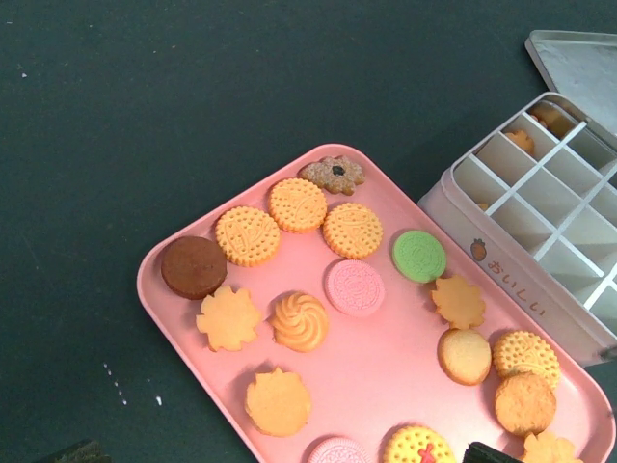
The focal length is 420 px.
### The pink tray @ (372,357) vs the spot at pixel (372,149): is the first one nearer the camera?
Yes.

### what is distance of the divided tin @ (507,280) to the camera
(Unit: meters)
Around 0.332 meters.

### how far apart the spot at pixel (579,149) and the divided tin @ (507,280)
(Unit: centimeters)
Around 16.5 centimeters.

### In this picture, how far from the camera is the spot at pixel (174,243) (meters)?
Around 0.285 meters.

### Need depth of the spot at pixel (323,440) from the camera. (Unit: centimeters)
Around 26.4 centimeters.

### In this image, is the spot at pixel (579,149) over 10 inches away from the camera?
Yes.

